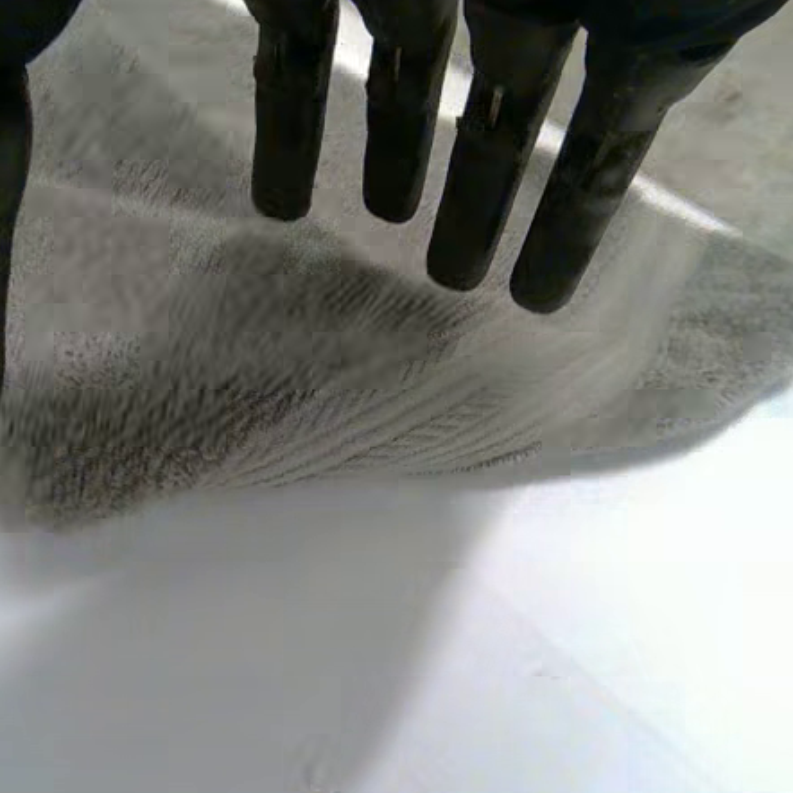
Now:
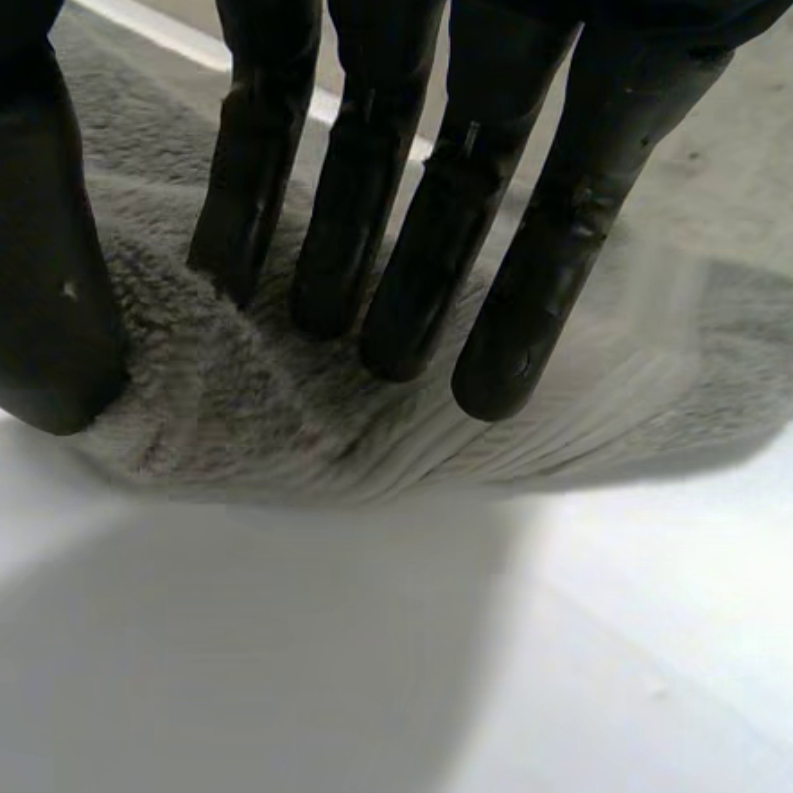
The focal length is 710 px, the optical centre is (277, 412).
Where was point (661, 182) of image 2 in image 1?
[697, 124]
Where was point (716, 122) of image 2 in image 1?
[759, 63]
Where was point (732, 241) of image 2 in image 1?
[763, 189]
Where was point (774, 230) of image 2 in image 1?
out of view
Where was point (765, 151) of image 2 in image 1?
out of view
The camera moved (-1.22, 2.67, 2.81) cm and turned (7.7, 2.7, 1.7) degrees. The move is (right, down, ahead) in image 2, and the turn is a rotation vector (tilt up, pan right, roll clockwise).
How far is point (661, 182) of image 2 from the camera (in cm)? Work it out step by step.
In image 1: (697, 124)
Lens distortion: small
Without the rotation = (697, 124) rotated by (-7.7, -2.7, -1.7) degrees = (629, 225)
Parallax in y = 225 - 182 = 43 px
Pixels from centre = 225 - 412 = -187 px
Depth = (focal length · move down - pixels from centre · move ahead) / parallax = (710 · 2.67 - (-187) · 2.81) / 43 = (1895.7 - (-525.47)) / 43 = 2421.17 / 43 = 56.3 cm
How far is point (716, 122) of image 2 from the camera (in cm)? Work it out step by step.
In image 1: (759, 63)
Lens distortion: too large to triangulate
Depth by eye ≈ 54.1 cm
